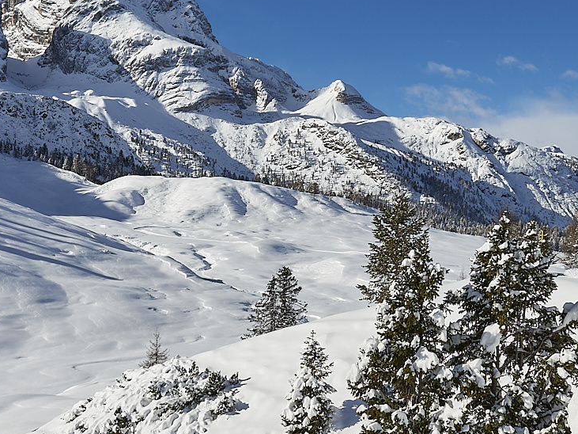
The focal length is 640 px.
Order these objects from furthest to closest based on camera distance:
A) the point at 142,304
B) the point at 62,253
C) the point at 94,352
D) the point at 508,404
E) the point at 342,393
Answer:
the point at 62,253
the point at 142,304
the point at 94,352
the point at 342,393
the point at 508,404

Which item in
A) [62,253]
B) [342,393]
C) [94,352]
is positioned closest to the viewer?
[342,393]

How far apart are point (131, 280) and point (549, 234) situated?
62.8m

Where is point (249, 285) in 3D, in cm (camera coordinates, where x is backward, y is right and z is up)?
(-7635, -473, -810)

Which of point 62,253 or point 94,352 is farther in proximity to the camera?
point 62,253

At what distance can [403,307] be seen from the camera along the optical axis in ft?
42.1

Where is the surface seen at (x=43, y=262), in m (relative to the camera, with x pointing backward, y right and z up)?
(-72.45, -27.89, -5.16)

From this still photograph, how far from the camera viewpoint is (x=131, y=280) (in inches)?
2807

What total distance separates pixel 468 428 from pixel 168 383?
60.0 ft

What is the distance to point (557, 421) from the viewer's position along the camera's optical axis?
9.60 meters

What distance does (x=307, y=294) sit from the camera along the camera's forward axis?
238ft

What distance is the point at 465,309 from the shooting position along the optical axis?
41.4 feet

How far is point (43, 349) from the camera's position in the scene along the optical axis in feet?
168

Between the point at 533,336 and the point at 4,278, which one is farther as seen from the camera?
the point at 4,278

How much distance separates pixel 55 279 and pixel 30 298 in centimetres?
600

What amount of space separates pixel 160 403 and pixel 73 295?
1605 inches

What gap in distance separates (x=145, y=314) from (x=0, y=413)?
22.6 meters

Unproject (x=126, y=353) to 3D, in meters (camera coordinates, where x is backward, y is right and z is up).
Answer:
(-51.54, -12.98, -10.89)

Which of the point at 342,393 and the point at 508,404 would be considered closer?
the point at 508,404

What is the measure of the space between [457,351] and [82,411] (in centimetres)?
2055

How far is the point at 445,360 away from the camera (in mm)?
12159

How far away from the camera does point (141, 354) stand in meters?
51.3

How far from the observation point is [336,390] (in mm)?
22701
